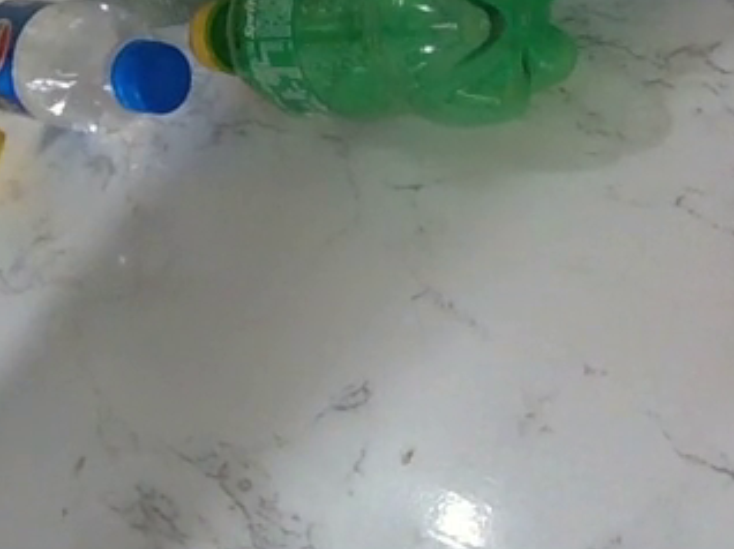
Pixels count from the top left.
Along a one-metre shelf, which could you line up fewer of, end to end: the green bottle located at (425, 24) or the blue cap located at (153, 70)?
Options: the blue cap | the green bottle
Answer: the green bottle
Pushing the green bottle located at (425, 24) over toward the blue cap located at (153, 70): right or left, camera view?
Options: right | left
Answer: left
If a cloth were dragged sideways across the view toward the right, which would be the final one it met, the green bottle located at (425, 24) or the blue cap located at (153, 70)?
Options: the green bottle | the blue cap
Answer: the green bottle
